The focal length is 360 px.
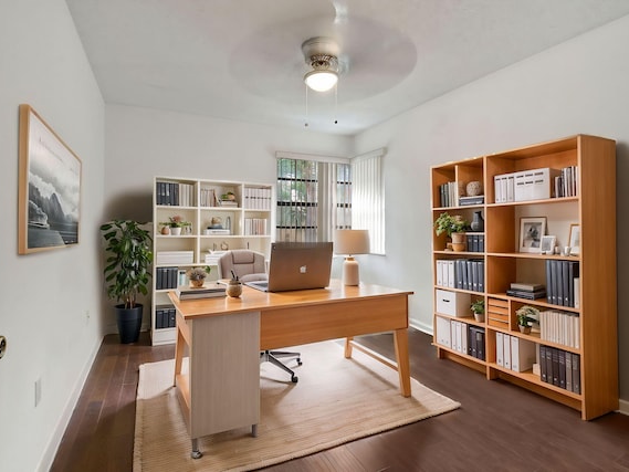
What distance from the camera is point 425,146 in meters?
4.25

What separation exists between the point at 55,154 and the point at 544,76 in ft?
11.9

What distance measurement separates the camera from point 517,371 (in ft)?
9.31

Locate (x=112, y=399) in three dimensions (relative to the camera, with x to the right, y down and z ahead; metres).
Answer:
(-1.49, 1.21, 2.57)

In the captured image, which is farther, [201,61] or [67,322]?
[201,61]

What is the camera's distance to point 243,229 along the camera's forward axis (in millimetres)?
4571

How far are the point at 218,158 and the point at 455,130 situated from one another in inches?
115

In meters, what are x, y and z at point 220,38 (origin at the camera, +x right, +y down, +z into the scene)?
(-0.73, -1.54, 2.74)

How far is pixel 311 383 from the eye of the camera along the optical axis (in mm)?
2878

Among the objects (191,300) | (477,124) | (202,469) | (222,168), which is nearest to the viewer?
(202,469)

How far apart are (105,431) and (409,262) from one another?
352 centimetres

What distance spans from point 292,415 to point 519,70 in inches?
134

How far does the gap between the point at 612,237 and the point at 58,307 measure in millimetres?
3707

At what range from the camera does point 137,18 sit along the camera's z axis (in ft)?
8.10

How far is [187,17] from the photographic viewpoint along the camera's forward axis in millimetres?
2465

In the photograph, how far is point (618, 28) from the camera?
101 inches

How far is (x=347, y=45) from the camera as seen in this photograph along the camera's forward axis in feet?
9.44

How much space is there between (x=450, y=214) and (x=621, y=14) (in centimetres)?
191

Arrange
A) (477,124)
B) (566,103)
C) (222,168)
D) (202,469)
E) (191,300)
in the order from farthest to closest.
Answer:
(222,168), (477,124), (566,103), (191,300), (202,469)

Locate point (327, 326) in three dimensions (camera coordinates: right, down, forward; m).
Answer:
(0.09, 0.61, 2.38)

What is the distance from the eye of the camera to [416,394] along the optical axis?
270cm

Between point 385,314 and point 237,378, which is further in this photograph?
point 385,314

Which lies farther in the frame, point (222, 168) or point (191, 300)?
point (222, 168)
